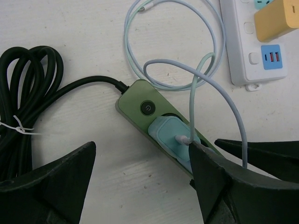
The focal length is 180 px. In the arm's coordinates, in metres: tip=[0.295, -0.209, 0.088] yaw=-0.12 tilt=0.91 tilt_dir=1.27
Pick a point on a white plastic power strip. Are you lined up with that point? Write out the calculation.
White plastic power strip: at (238, 46)
Spot straight below the gripper: (131, 136)
Error right in the image: about 0.138 m
Error up in the image: about 0.116 m
Image right, in the arm's axes = (cos(yaw), sin(yaw)) = (cos(-0.12), sin(-0.12)) = (0.993, -0.120)
Image up, in the arm's axes = (-sin(yaw), cos(yaw)) = (0.120, 0.993)
Move = error right * image right + error up * image up = 0.138 * (0.993, -0.120) + 0.116 * (0.120, 0.993) = (0.151, 0.099) m
New position = tip + move = (0.295, -0.209) + (0.151, 0.099) = (0.446, -0.110) m
Distance to move = sqrt(0.151^2 + 0.099^2) = 0.181 m
Lined up (within 0.02 m)? 0.181 >= 0.02, so no
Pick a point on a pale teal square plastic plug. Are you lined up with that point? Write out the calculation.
Pale teal square plastic plug: at (170, 137)
Spot straight below the gripper: (131, 136)
Error right in the image: about 0.027 m
Error up in the image: about 0.004 m
Image right, in the arm's axes = (cos(yaw), sin(yaw)) = (cos(-0.12), sin(-0.12)) = (0.993, -0.120)
Image up, in the arm's axes = (-sin(yaw), cos(yaw)) = (0.120, 0.993)
Move = error right * image right + error up * image up = 0.027 * (0.993, -0.120) + 0.004 * (0.120, 0.993) = (0.027, 0.001) m
New position = tip + move = (0.295, -0.209) + (0.027, 0.001) = (0.322, -0.208) m
Distance to move = sqrt(0.027^2 + 0.001^2) = 0.027 m
Lined up (within 0.02 m)? 0.027 >= 0.02, so no
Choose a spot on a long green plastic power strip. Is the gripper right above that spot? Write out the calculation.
Long green plastic power strip: at (131, 100)
Spot straight below the gripper: (131, 136)
Error right in the image: about -0.004 m
Error up in the image: about 0.041 m
Image right, in the arm's axes = (cos(yaw), sin(yaw)) = (cos(-0.12), sin(-0.12)) = (0.993, -0.120)
Image up, in the arm's axes = (-sin(yaw), cos(yaw)) = (0.120, 0.993)
Move = error right * image right + error up * image up = -0.004 * (0.993, -0.120) + 0.041 * (0.120, 0.993) = (0.001, 0.041) m
New position = tip + move = (0.295, -0.209) + (0.001, 0.041) = (0.296, -0.168) m
Distance to move = sqrt(0.001^2 + 0.041^2) = 0.041 m
Lined up (within 0.02 m)? 0.041 >= 0.02, so no
